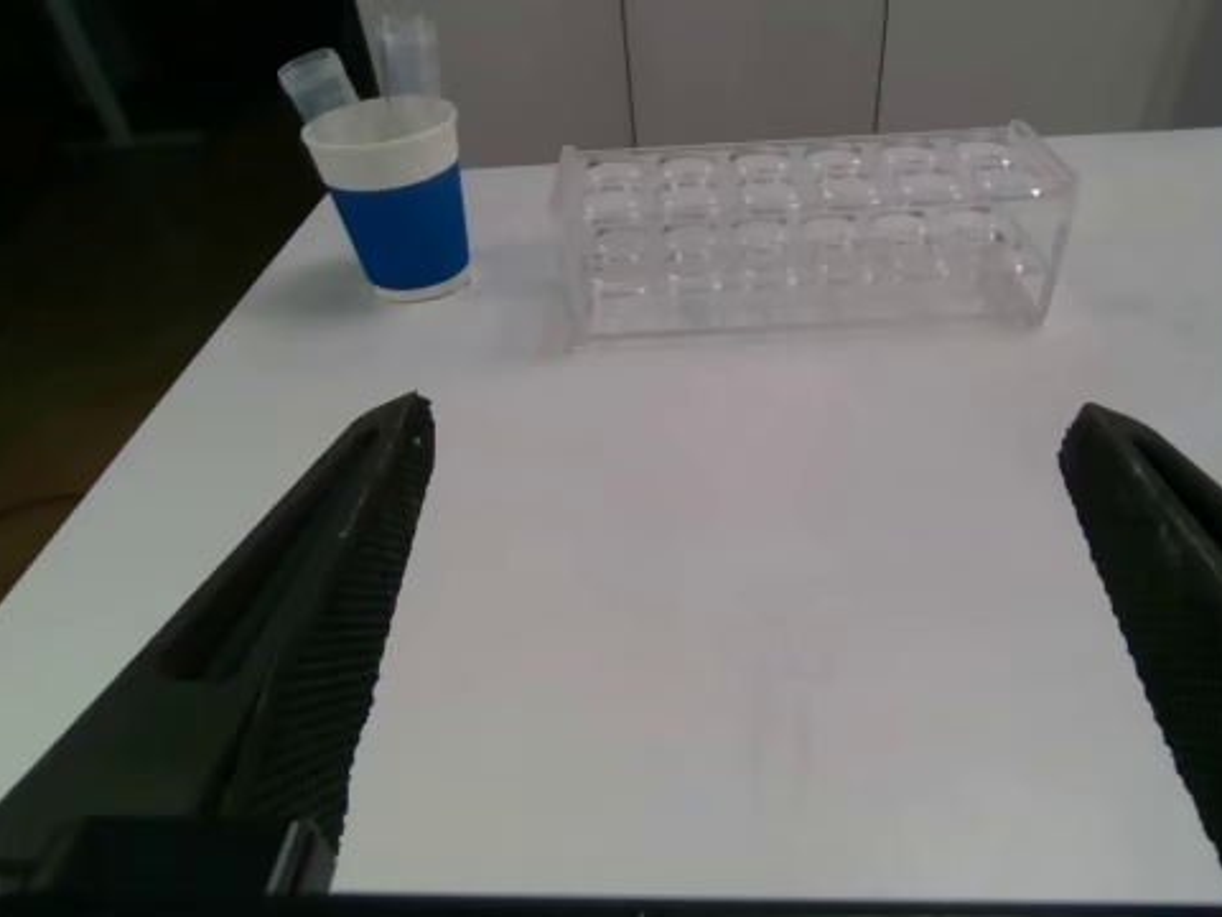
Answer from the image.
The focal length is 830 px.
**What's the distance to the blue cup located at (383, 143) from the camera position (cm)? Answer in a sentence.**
Seen from the camera, the blue cup located at (383, 143) lies at a depth of 39.8 cm.

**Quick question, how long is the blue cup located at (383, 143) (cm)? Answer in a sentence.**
The longest measurement of the blue cup located at (383, 143) is around 10.5 cm.

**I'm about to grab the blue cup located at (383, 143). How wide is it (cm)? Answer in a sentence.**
To grasp the blue cup located at (383, 143), the gripper must open about 6.5 cm.

